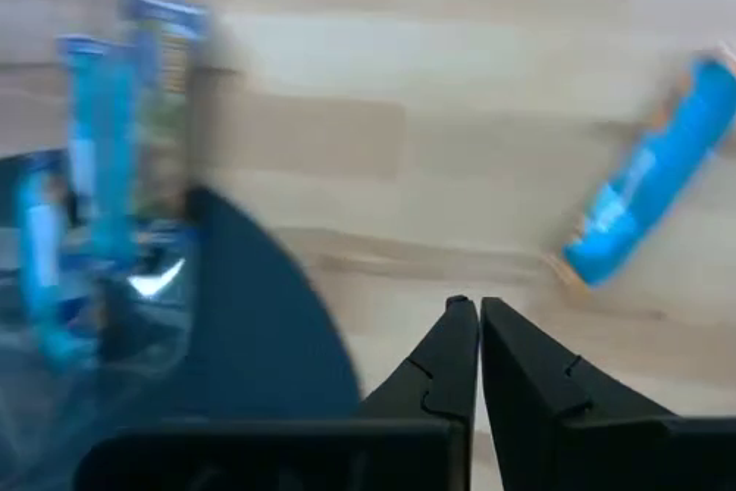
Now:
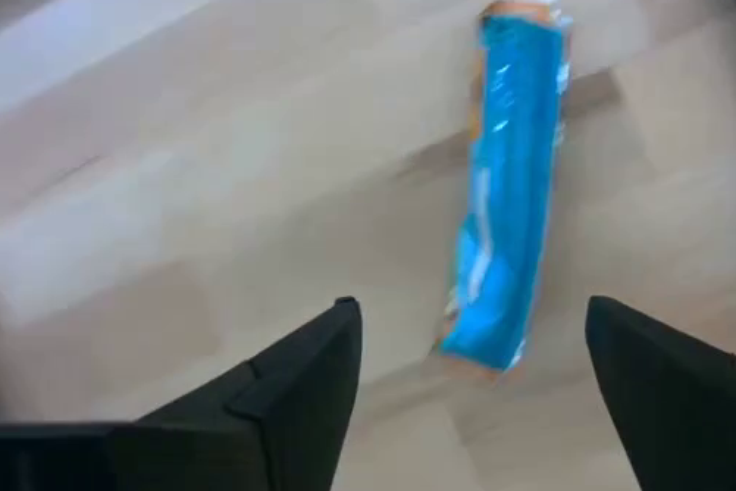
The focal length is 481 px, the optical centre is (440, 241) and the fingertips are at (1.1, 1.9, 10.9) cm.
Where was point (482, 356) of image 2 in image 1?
[582, 271]
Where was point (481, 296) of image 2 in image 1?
[609, 232]
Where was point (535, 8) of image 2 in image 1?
[735, 65]
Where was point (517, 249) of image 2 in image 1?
[646, 214]
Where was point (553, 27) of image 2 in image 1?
out of view
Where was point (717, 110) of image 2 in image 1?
out of view
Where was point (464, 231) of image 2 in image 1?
[608, 185]
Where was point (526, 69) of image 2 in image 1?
[712, 105]
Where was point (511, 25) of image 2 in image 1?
[722, 71]
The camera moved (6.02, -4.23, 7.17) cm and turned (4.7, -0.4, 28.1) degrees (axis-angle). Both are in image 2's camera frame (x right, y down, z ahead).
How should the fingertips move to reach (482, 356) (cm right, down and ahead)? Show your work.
Same point in image 1: (582, 271)
Lens distortion: small
With the camera's turn undone = (582, 271) rotated by (-4.7, 0.4, -28.1) degrees = (593, 238)
Disparity in y = 238 − 356 = -118 px
Pixels from centre = 238 − 241 = -3 px
Depth = (focal length × move down − pixels from centre × move ahead) / disparity = (481 × (-4.23) − (-3) × 7.17) / (-118) = (-2034.63 − (-21.51)) / (-118) = -2013.12 / (-118) = 17.1 cm
Right of the camera = (x − centre x) × depth / focal length = (482 − 440) × 17.1 / 481 = 1.5 cm
Down from the camera = (y − centre y) × depth / focal length = (356 − 241) × 17.1 / 481 = 4.1 cm
From the fingertips = (right, down, depth) − fingertips = (1.5, 4.1, 17.1) − (1.1, 1.9, 10.9) = (0.4, 2.2, 6.2) cm
Would the fingertips close on that exact spot? no
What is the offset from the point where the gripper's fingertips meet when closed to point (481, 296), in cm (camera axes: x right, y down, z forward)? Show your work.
Same point in image 1: (609, 232)
Lens distortion: small
With the camera's turn undone = (609, 232) rotated by (-4.7, 0.4, -28.1) degrees = (597, 191)
Disparity in x = 597 − 481 = 116 px
Pixels from centre = 597 − 440 = 157 px
Depth = (focal length × move right − pixels from centre × move ahead) / disparity = (481 × 6.02 − 157 × 7.17) / 116 = (2895.62 − 1125.69) / 116 = 1769.93 / 116 = 15.3 cm
Right of the camera = (x − centre x) × depth / focal length = (481 − 440) × 15.3 / 481 = 1.3 cm
Down from the camera = (y − centre y) × depth / focal length = (296 − 241) × 15.3 / 481 = 1.7 cm
From the fingertips = (right, down, depth) − fingertips = (1.3, 1.7, 15.3) − (1.1, 1.9, 10.9) = (0.2, -0.2, 4.4) cm
Would the fingertips close on that exact spot? no
